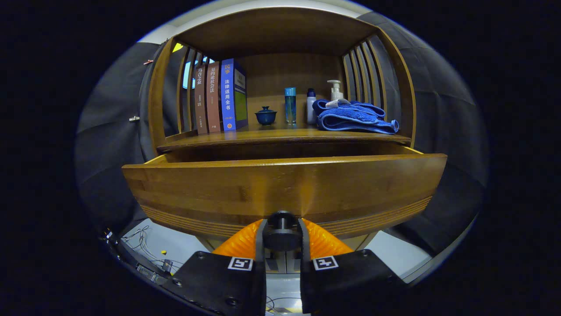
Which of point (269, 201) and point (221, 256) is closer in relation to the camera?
point (221, 256)

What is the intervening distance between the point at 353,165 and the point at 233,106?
37.1 centimetres

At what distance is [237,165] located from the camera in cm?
12.8

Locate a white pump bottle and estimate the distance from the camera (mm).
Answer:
(336, 91), 422 mm

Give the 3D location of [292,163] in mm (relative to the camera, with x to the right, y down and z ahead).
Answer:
(8, 0, 128)

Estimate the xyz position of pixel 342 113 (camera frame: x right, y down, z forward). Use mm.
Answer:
(121, -117, 258)

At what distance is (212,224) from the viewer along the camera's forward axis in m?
0.148

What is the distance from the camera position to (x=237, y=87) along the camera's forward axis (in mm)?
382

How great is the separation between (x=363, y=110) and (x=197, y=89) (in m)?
0.459

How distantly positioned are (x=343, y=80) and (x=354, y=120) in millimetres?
389

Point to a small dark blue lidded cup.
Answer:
[265,115]

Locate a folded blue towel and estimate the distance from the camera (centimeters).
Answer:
(355, 118), 25.1 centimeters

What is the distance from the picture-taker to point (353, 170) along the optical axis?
0.128 metres

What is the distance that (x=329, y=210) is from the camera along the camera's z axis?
0.469 ft

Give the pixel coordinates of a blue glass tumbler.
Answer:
(290, 104)

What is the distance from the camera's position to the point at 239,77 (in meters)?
0.390

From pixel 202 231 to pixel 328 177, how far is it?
0.548 ft

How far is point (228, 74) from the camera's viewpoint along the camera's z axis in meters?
0.324

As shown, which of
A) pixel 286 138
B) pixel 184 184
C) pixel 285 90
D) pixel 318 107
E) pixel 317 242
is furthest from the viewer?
pixel 285 90

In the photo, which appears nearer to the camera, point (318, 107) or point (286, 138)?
point (286, 138)

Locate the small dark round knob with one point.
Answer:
[281,229]

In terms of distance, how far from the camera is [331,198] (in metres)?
0.138
